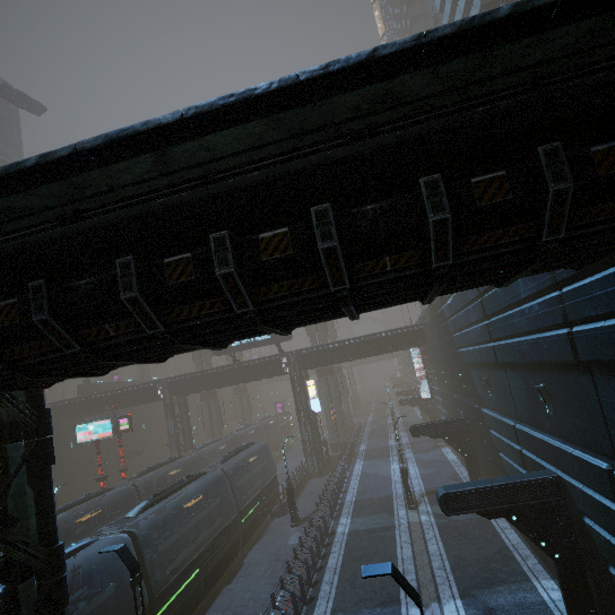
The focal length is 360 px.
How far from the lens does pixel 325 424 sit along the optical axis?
77.6 meters

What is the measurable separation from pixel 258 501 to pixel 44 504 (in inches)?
740

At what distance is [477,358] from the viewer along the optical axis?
54.4ft

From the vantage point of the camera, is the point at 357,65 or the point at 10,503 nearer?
the point at 357,65

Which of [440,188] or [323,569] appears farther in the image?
[323,569]

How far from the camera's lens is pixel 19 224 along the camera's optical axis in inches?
215

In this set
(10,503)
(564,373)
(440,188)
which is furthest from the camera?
(564,373)

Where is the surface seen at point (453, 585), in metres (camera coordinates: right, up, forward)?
(5.89, -11.15, 13.56)

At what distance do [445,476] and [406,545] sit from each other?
10252 millimetres

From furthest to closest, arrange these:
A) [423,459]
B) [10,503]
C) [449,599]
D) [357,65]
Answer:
[423,459]
[449,599]
[10,503]
[357,65]

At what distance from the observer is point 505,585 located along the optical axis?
12.9 m

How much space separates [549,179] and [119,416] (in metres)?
33.7

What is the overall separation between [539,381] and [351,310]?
866 cm

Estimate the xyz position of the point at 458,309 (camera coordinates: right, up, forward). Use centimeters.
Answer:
(788, -13, 1839)

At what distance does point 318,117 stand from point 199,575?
1983cm

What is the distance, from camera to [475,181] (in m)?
4.27

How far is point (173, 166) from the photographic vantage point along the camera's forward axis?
4.80m

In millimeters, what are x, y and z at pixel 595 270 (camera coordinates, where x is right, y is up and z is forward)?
(5829, 728, 7047)

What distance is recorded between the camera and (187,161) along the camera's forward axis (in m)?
4.74

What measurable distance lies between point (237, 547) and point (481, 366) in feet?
56.3

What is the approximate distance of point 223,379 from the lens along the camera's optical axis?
3603 centimetres

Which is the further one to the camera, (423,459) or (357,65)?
(423,459)

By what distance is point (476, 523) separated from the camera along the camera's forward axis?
18.0 m
